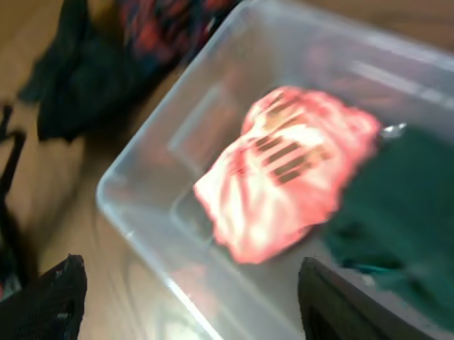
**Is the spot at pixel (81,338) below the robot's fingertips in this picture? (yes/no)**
yes

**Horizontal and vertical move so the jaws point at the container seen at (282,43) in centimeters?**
right 9.7, then up 5.7

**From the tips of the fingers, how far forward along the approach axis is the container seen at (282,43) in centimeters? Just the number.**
29.2

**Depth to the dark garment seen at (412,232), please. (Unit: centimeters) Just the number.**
25.3

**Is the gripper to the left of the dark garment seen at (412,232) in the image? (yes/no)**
yes

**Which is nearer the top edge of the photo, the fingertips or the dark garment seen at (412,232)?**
the dark garment seen at (412,232)

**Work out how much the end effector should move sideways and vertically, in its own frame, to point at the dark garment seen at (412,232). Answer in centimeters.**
right 18.3, then down 8.3

